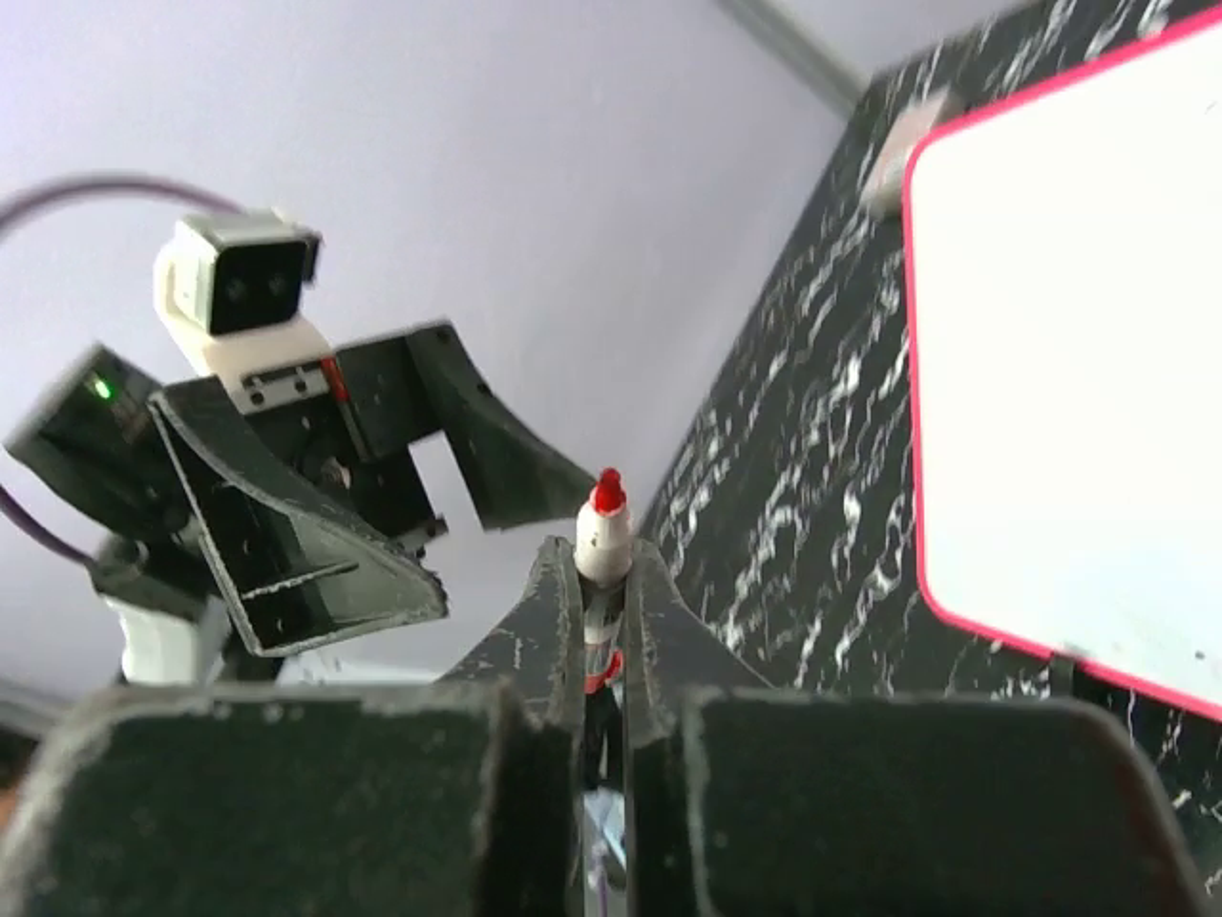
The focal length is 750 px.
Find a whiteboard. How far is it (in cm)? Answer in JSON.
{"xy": [1062, 209], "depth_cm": 34.0}
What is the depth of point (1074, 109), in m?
0.327
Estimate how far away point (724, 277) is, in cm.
91.1
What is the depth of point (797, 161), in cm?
92.4
